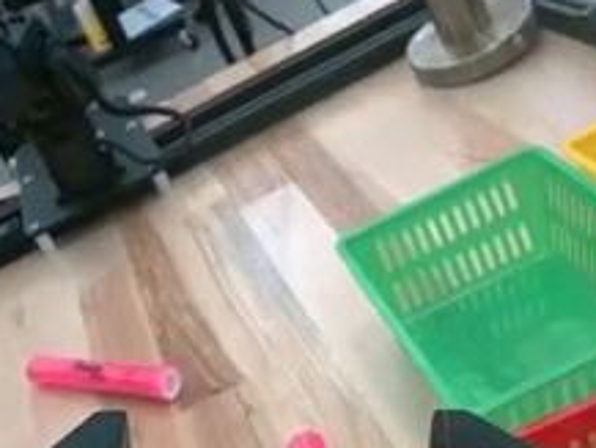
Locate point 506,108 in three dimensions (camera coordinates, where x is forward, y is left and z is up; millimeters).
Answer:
(625, -137, 76)

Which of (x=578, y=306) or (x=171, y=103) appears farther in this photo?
(x=171, y=103)

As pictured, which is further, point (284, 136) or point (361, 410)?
point (284, 136)

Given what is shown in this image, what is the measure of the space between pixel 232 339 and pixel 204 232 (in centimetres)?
14.0

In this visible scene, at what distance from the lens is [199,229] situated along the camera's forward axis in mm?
645

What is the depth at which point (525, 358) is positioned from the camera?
42.3 centimetres

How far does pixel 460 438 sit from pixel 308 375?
1.228 feet

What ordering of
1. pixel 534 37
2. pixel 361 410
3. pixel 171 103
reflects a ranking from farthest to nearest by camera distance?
pixel 171 103, pixel 534 37, pixel 361 410

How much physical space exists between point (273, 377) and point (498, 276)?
0.13 m

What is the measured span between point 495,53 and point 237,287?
0.856 feet

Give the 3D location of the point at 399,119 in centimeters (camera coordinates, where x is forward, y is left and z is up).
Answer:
(66.8, -7.1, 7.5)

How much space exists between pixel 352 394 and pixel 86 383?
0.17 meters

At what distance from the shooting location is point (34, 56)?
657mm

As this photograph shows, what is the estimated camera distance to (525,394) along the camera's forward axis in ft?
1.06

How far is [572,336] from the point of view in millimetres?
424

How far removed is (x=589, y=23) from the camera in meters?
0.65

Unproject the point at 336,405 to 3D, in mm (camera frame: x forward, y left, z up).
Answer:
(440, -18, -90)

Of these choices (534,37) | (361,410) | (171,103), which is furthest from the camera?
(171,103)

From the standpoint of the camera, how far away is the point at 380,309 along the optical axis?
394mm

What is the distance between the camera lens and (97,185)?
0.72 m

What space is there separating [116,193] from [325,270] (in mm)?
239

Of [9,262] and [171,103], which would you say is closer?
[9,262]

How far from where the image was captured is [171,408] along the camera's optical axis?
1.585 ft
